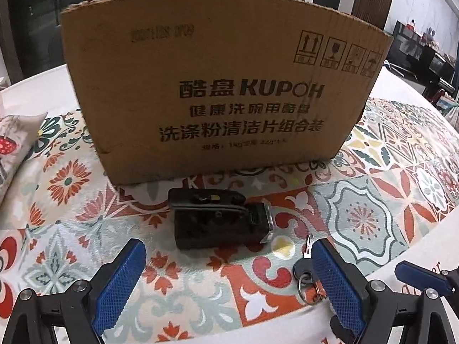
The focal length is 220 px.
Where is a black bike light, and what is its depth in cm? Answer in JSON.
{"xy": [216, 219], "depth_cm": 13.5}
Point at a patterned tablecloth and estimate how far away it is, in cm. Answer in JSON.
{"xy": [390, 188], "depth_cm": 20.8}
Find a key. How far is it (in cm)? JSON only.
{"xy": [303, 269], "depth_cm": 14.2}
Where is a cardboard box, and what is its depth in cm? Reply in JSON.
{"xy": [227, 81], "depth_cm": 12.3}
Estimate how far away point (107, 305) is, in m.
0.065
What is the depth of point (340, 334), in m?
0.096
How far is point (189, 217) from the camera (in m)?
0.138
